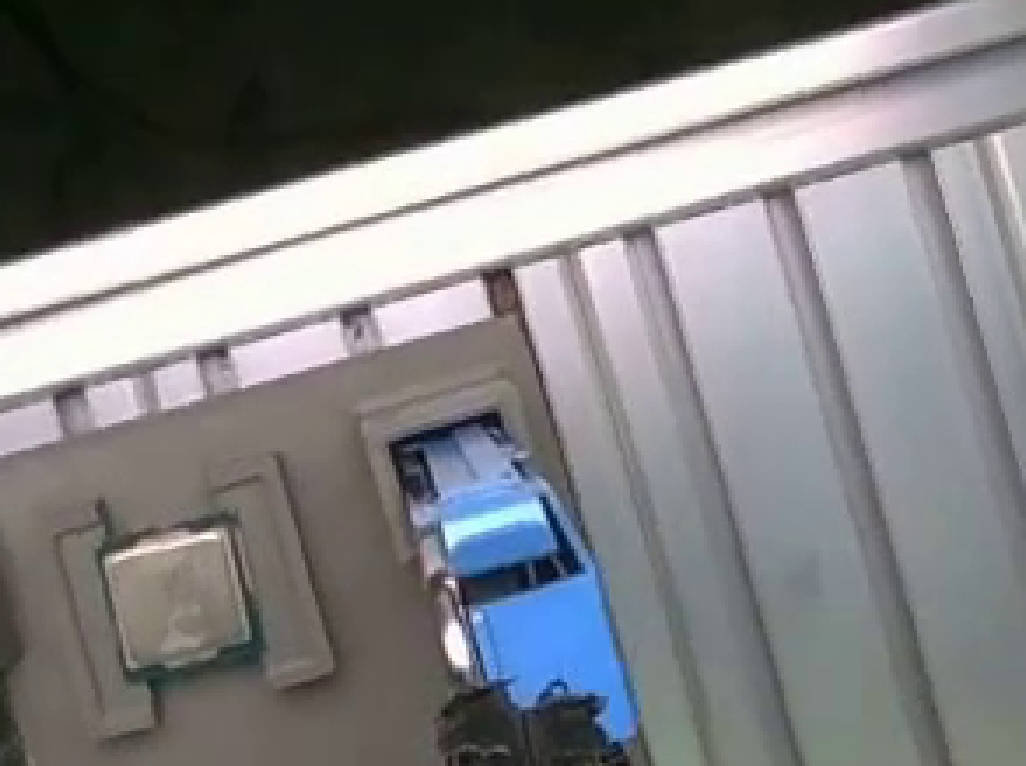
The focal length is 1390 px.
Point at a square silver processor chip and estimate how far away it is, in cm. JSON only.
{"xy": [176, 582], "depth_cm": 34.8}
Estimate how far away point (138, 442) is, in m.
0.361
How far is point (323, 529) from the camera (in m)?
0.360
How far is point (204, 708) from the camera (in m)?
0.358
